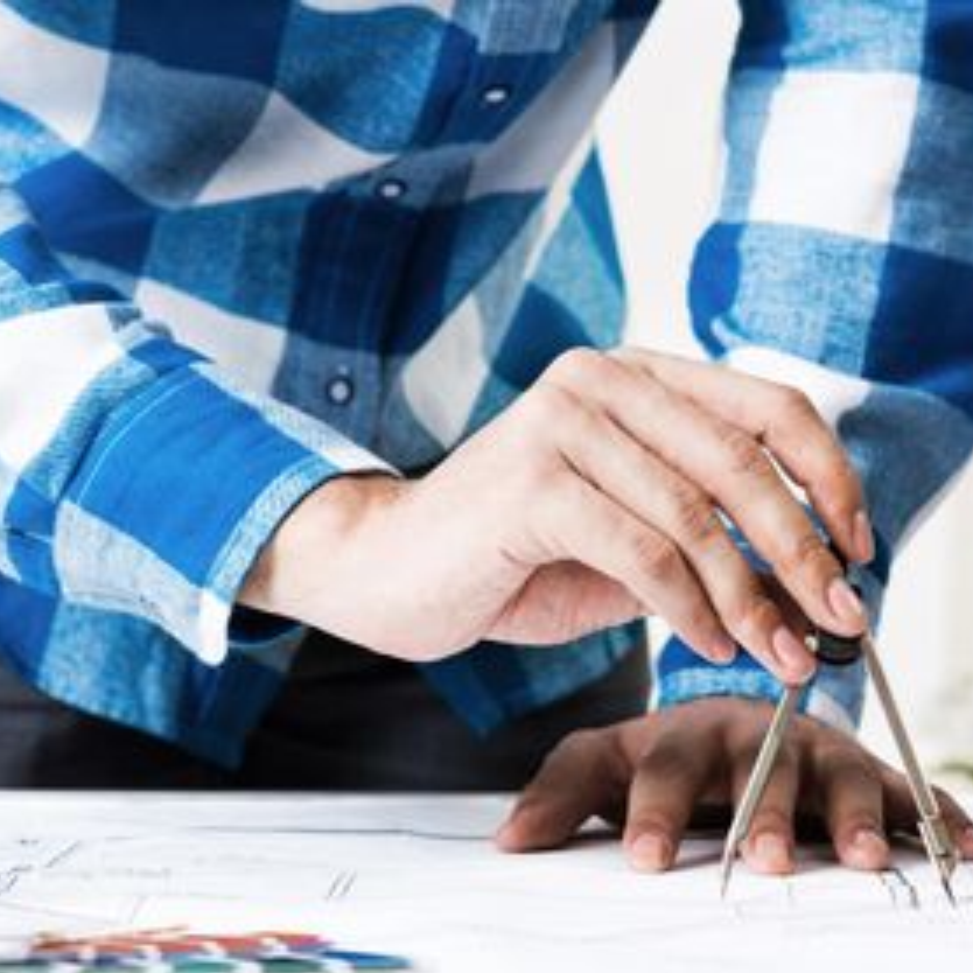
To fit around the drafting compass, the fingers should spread 6.4 cm.
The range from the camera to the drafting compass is 104.4 cm.
